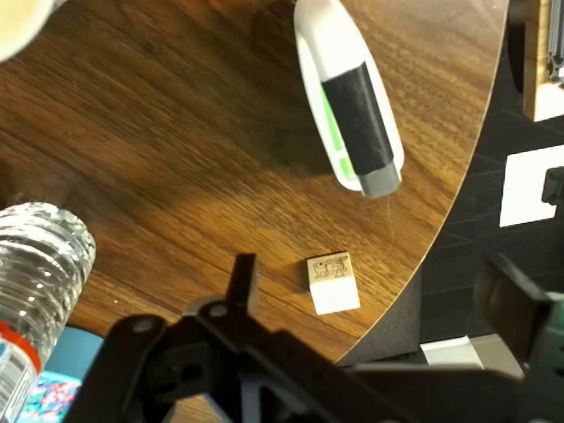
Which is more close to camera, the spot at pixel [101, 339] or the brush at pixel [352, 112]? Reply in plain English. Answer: The closer one is the brush at pixel [352, 112].
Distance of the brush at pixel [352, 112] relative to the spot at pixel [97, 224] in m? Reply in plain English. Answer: I'd say 0.192 metres.
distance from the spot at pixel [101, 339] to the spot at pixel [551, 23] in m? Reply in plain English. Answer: 0.540 metres or so.
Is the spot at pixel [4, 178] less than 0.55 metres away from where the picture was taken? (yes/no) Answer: Yes.
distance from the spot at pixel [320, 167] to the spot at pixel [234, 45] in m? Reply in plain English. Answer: 0.089 metres or so.
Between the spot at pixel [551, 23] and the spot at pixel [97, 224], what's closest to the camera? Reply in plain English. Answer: That's the spot at pixel [97, 224].
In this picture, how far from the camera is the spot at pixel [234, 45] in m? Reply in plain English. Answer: Close to 0.232 metres.
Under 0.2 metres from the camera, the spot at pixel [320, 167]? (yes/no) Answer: No.
